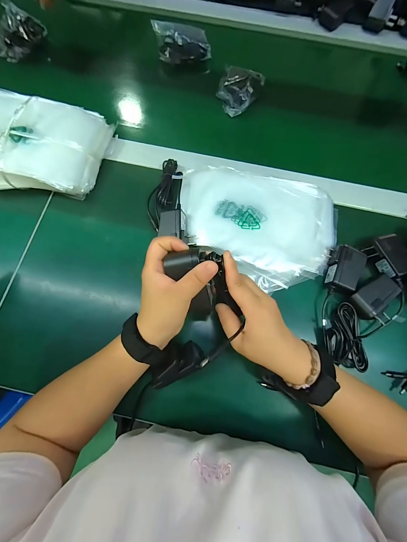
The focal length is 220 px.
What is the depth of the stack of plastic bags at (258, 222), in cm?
36.5
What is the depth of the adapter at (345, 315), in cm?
34.1
